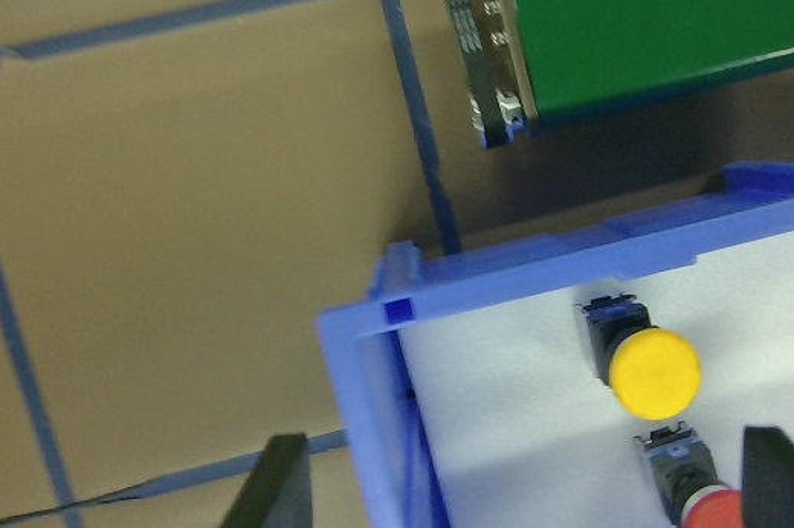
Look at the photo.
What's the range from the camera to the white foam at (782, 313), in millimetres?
379 millimetres.
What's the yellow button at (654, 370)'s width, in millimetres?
37 millimetres.
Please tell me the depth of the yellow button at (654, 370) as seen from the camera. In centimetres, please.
29.5 centimetres.
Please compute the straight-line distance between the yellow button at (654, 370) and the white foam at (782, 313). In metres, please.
0.124 metres.
